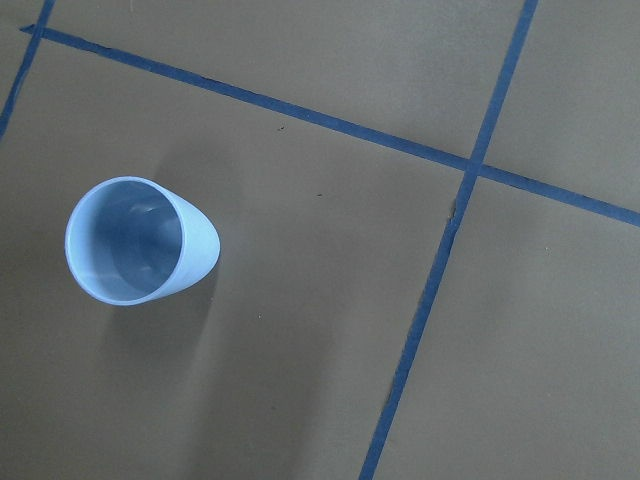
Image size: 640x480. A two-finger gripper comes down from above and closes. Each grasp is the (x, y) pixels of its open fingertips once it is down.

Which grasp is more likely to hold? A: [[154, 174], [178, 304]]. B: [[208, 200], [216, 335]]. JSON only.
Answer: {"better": "A", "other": "slips"}

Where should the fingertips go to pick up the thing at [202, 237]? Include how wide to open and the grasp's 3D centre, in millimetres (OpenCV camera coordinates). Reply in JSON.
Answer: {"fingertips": [[178, 301], [191, 192]], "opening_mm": 90, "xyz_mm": [-112, 7, 381]}

